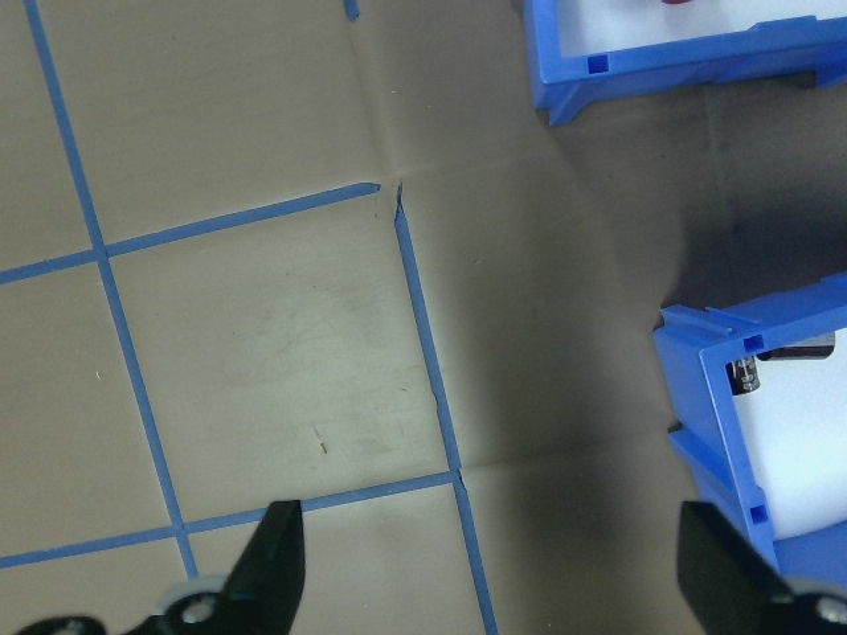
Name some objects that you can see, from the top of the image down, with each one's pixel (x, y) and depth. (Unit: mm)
- blue plastic bin: [563, 82]; 322 mm
- blue plastic bin: [721, 462]; 378 mm

